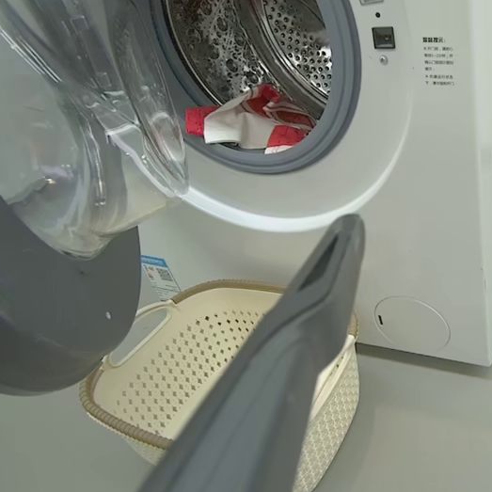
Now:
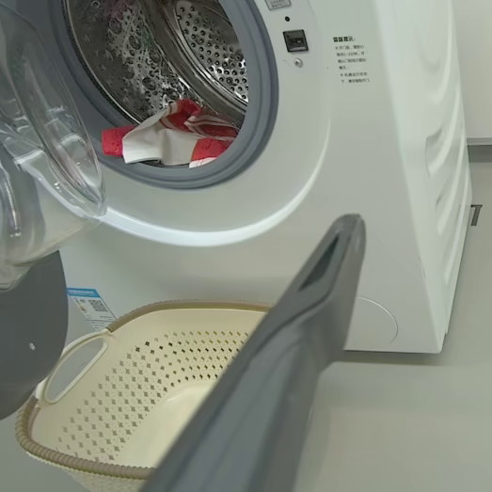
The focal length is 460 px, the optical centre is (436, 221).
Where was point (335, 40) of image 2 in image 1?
[424, 41]
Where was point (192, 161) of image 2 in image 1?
[268, 147]
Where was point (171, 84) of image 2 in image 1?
[252, 67]
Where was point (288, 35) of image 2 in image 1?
[377, 31]
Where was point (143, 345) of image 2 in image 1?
[203, 319]
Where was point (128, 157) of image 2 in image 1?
[208, 137]
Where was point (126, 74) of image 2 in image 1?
[211, 55]
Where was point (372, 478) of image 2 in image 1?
[409, 484]
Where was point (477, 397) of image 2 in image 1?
out of view
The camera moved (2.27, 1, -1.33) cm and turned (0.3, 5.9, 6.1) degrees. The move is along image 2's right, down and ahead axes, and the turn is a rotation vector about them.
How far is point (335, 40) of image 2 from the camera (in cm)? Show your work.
In image 1: (424, 41)
Lens distortion: small
Corrected for the turn = (424, 41) rotated by (-0.3, -5.9, -6.1) degrees = (357, 47)
Shift in x = 357 − 335 = 22 px
Pixels from centre = 357 − 436 = -79 px
Depth = (focal length × move right − pixels from centre × move ahead) / shift = (460 × 2.27 − (-79) × (-1.33)) / 22 = (1044.2 − 105.07) / 22 = 939.13 / 22 = 42.7 cm
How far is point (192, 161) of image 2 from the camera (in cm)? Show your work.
In image 1: (268, 147)
Lens distortion: small
Corrected for the turn = (268, 147) rotated by (-0.3, -5.9, -6.1) degrees = (205, 168)
Shift in x = 205 − 192 = 13 px
Pixels from centre = 205 − 436 = -231 px
Depth = (focal length × move right − pixels from centre × move ahead) / shift = (460 × 2.27 − (-231) × (-1.33)) / 13 = (1044.2 − 307.23) / 13 = 736.97 / 13 = 56.7 cm
